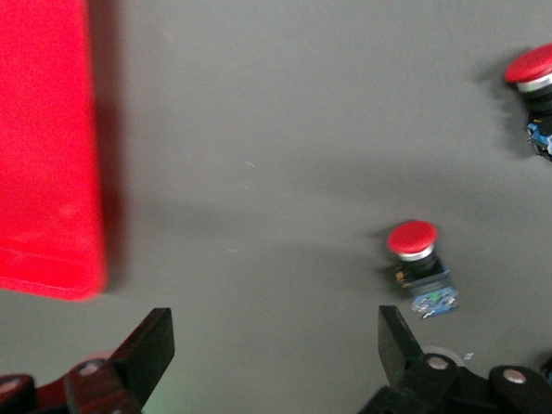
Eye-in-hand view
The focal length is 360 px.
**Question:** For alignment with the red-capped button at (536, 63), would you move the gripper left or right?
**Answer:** Right.

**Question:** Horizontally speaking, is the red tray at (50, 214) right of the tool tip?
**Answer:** No.

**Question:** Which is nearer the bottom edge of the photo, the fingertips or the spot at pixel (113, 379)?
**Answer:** The spot at pixel (113, 379).

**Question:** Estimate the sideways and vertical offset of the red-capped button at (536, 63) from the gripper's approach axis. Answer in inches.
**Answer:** Right: 6.3 inches, up: 5.5 inches.

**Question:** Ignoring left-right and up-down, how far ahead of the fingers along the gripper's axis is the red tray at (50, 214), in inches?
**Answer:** 7.0 inches.

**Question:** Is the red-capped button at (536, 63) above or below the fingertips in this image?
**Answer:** Above.

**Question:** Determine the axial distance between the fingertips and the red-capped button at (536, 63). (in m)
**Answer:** 0.073 meters.

